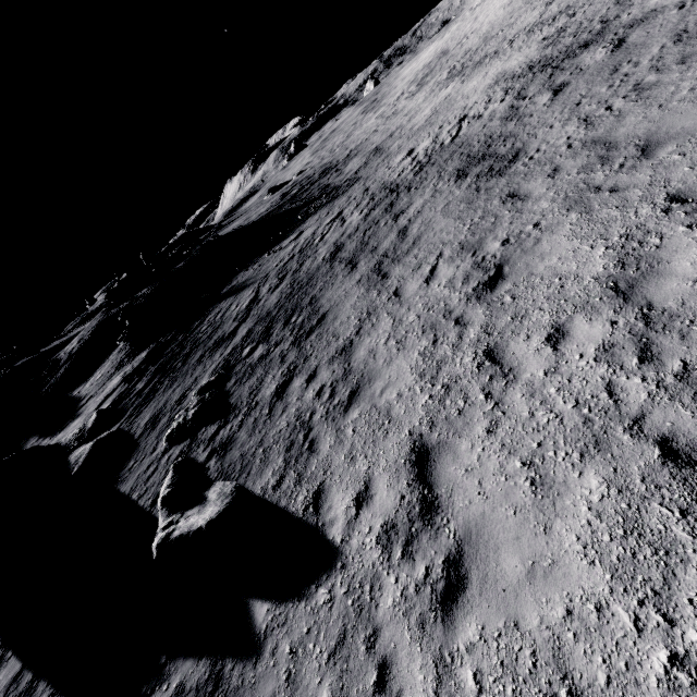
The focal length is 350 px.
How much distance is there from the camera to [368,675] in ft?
13.5

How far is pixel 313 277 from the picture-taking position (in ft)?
47.8

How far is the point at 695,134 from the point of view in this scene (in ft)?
22.2

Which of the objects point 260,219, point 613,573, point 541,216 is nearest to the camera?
point 613,573

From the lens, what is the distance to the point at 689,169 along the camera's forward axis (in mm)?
6270

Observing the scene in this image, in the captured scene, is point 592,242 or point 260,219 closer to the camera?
point 592,242

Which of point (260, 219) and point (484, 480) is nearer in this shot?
point (484, 480)

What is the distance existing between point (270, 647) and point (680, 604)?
4.96 meters

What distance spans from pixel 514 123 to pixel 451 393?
12.2 metres

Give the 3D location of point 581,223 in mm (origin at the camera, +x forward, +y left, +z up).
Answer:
(7082, -4725, 2534)

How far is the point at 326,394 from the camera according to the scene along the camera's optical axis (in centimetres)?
849

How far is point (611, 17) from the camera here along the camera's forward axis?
549 inches

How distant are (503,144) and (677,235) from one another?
869 centimetres

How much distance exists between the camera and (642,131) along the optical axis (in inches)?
311

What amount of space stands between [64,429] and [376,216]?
19.9 m

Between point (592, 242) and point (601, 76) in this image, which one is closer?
point (592, 242)

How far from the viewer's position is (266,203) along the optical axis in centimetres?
5006

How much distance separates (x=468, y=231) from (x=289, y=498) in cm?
812

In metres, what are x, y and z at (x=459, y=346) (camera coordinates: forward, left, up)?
(6.86, -2.18, 0.03)

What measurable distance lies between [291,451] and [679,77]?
12.7m

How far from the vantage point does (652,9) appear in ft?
39.2

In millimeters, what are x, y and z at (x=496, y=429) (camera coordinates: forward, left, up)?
(5223, -2211, -1216)

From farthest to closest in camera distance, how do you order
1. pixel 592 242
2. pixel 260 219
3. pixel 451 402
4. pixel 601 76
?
pixel 260 219
pixel 601 76
pixel 592 242
pixel 451 402
